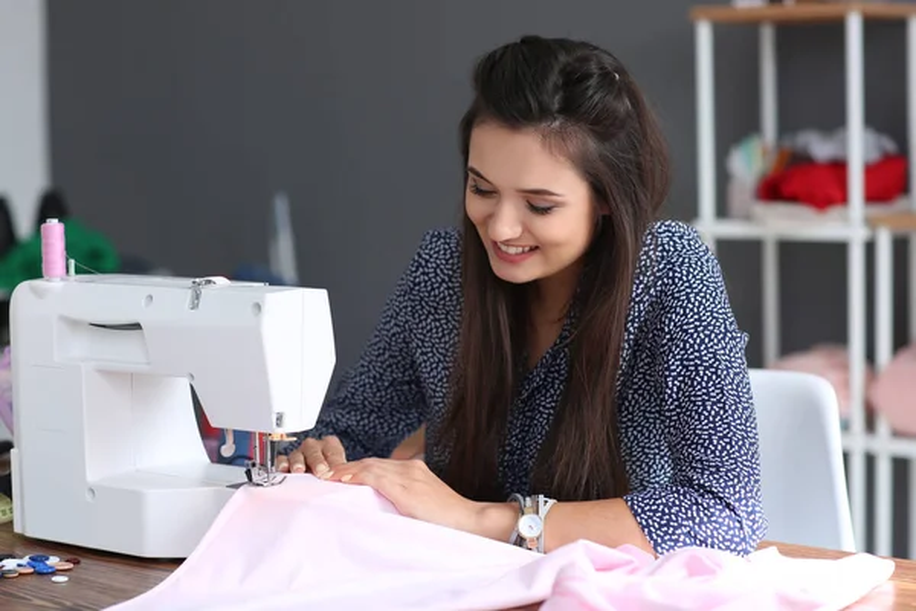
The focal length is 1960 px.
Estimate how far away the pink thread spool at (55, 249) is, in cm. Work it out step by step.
Edge pixels: (52, 218), (54, 279)
Physical size ≈ 6.7 cm
Size in the image = sqrt((54 - 52)^2 + (279 - 218)^2) = 61 px
Distance = focal length * physical size / size in the image = 1960 * 6.7 / 61 = 215.3 cm
